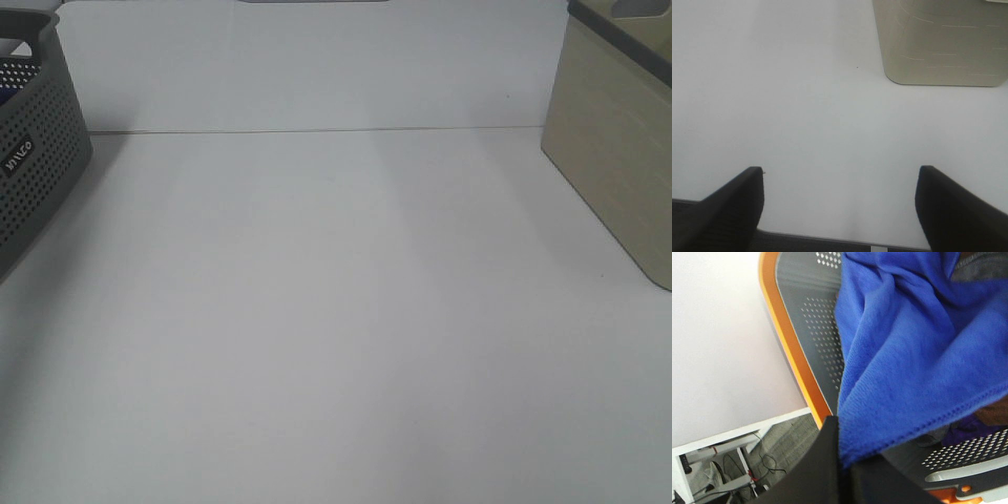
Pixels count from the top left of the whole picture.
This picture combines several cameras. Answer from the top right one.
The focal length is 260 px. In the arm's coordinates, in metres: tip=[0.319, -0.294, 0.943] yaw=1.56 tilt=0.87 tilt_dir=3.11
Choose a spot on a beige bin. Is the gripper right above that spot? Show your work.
Beige bin: at (939, 42)
Going straight down, the gripper lands at: (830, 232)
Offset right in the picture ≈ 0.144 m
Offset up in the picture ≈ 0.232 m
Picture right, in the arm's axes = (cos(yaw), sin(yaw)) = (cos(1.56), sin(1.56)) = (0.011, 1.000)
Picture up, in the arm's axes = (-sin(yaw), cos(yaw)) = (-1.000, 0.011)
Move = offset right · picture right + offset up · picture up = 0.144 · (0.011, 1.000) + 0.232 · (-1.000, 0.011) = (-0.230, 0.147) m
Goal = tip + move = (0.319, -0.294) + (-0.230, 0.147) = (0.089, -0.147) m
Distance to move = √((-0.230)² + 0.147²) = 0.273 m
Lined up (within 0.02 m)? 0.273 ≥ 0.02, so no
